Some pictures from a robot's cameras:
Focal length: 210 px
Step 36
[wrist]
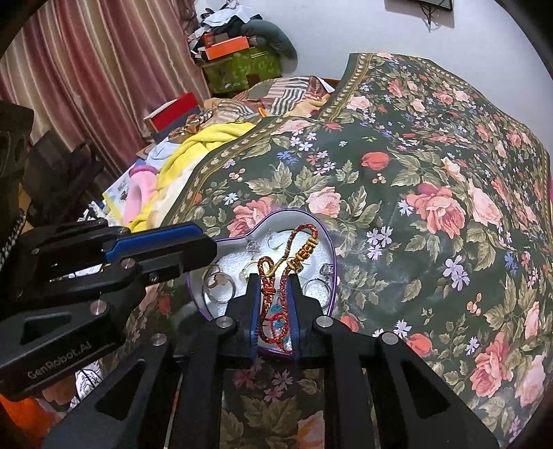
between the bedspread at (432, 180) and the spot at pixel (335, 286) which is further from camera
The bedspread at (432, 180).

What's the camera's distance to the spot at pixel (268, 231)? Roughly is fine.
0.16 m.

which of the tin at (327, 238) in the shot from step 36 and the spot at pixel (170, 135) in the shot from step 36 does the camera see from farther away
The spot at pixel (170, 135) in the shot from step 36.

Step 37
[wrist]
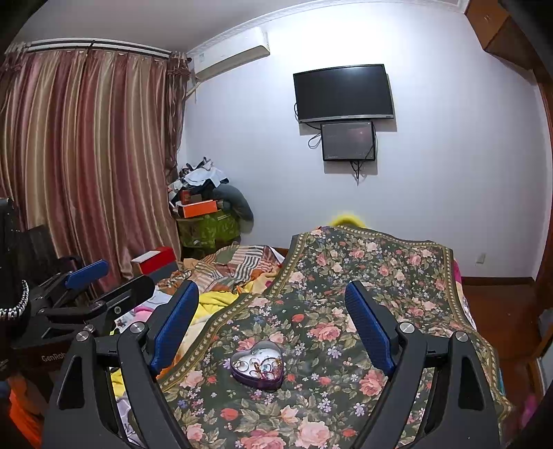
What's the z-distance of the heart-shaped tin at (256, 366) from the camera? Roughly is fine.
0.33 m.

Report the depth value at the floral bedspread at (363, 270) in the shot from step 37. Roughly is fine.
0.74 m.

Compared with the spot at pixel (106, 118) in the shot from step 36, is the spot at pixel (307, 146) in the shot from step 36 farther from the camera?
No.

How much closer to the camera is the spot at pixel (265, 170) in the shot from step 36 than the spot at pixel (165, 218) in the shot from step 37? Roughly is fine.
1.59 m.

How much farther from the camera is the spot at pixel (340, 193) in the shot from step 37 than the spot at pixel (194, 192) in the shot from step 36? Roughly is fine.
1.34 m.

